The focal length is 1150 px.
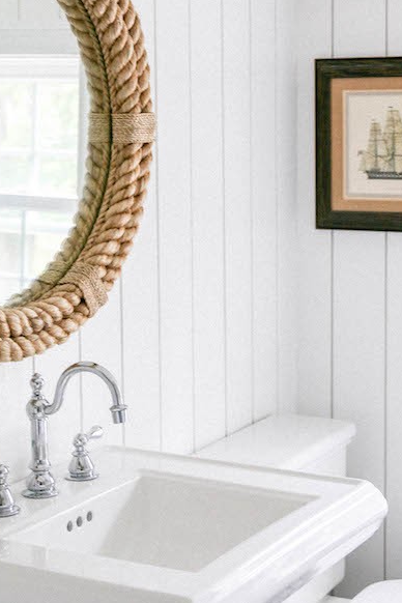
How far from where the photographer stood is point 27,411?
5.89ft

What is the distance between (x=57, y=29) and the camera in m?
1.86

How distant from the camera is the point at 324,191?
2728 mm

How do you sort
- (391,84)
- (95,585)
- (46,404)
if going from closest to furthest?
(95,585) → (46,404) → (391,84)

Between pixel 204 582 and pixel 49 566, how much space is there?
20cm

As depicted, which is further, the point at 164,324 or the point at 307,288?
the point at 307,288

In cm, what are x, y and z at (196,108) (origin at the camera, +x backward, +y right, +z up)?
(-229, -1, 39)

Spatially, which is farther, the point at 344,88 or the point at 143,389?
the point at 344,88

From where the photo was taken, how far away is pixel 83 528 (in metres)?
1.77

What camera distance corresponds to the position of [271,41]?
2.61 m

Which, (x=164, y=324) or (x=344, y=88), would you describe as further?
(x=344, y=88)

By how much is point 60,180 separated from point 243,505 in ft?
1.95

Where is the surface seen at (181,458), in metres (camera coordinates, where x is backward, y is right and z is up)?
(-1.95, -0.03, -0.26)

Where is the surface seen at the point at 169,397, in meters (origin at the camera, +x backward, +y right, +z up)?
(-2.27, -0.06, -0.19)

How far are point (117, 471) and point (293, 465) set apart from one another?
557 mm

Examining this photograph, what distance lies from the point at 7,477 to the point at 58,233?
411 millimetres

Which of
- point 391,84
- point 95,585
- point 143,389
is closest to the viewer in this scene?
point 95,585

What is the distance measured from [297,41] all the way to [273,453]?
101 cm

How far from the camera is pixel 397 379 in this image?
2.74 metres

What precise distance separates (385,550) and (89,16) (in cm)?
154

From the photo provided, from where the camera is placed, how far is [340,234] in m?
2.75

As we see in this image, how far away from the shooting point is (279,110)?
2666 millimetres

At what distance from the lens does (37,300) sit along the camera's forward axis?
6.02 ft
